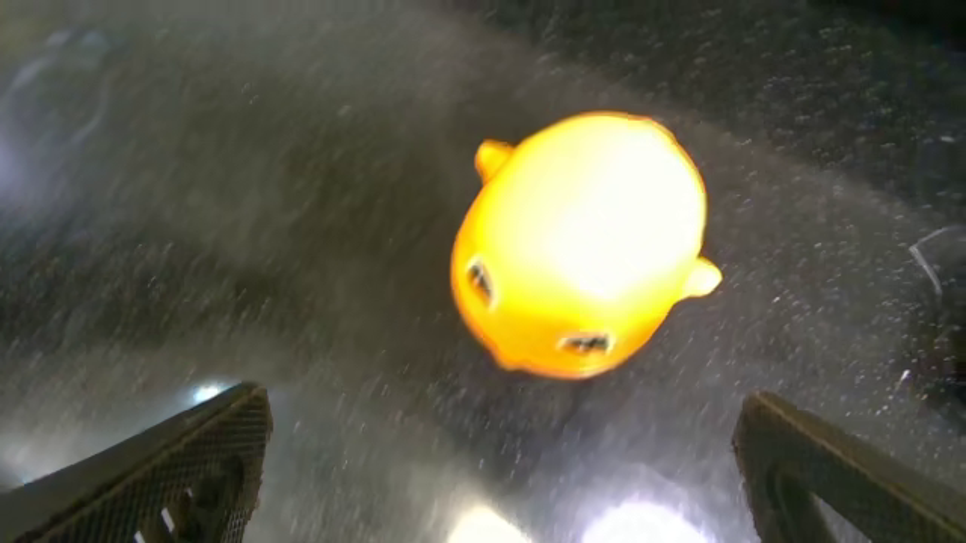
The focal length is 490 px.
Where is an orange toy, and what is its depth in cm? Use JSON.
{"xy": [581, 240], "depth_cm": 10.9}
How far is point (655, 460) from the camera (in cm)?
22.3
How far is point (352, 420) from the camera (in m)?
0.237
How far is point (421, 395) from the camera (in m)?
0.237
